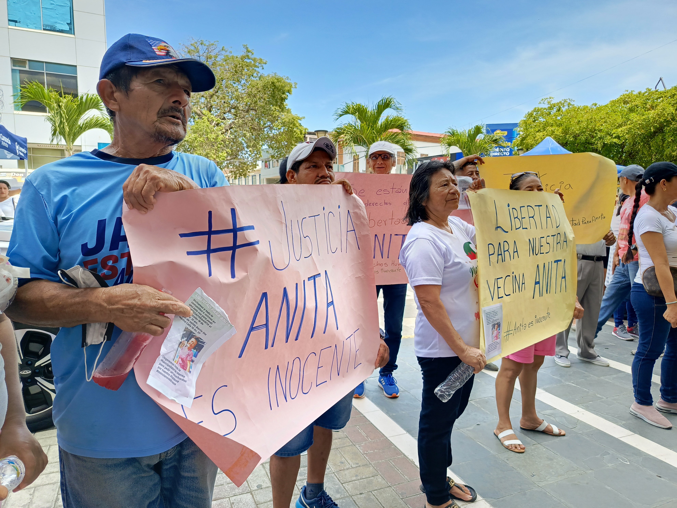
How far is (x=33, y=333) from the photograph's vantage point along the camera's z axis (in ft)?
11.1

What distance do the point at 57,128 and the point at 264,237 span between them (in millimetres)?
20942

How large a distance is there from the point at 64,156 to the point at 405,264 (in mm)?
27616

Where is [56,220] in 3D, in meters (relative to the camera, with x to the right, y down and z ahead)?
(-0.81, -0.10, 1.23)

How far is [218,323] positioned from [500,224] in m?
1.85

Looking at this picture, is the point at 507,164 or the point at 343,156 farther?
the point at 343,156

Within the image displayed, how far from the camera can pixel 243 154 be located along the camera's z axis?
22797mm

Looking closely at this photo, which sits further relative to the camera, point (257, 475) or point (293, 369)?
point (257, 475)

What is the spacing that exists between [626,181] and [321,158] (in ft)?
14.7

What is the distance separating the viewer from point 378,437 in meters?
3.30

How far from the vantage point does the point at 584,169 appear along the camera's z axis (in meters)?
3.74

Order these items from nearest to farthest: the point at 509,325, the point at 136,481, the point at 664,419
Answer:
the point at 136,481 → the point at 509,325 → the point at 664,419

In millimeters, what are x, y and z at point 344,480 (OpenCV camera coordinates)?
(38, 1463, 2770)

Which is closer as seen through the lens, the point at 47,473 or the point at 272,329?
the point at 272,329

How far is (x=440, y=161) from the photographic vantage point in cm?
246

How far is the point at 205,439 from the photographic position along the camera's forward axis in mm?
1298

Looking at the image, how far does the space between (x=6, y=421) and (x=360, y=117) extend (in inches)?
606

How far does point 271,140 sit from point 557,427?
21603mm

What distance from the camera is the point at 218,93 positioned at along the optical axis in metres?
21.9

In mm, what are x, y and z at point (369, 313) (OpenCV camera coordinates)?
(148, 283, 2049)

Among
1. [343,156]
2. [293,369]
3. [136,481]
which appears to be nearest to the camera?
[136,481]

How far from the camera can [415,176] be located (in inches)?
101

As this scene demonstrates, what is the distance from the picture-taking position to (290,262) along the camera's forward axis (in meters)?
1.60
